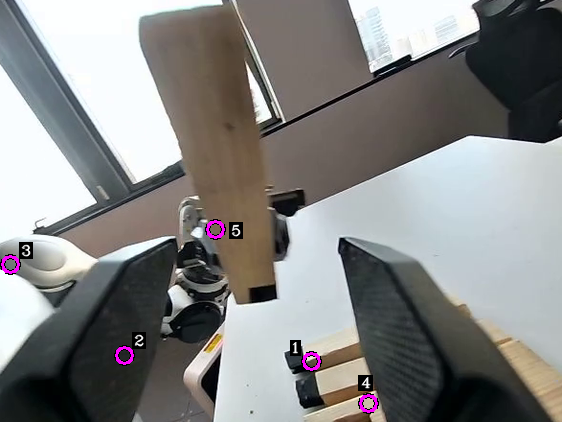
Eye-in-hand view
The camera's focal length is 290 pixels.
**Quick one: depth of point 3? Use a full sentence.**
Point 3 is at a depth of 12.0 in.

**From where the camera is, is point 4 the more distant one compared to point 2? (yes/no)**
Yes.

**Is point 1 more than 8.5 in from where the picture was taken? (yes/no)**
Yes.

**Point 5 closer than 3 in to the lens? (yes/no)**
No.

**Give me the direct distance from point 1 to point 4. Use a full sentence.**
From point 1 to point 4 it is 3.5 in.

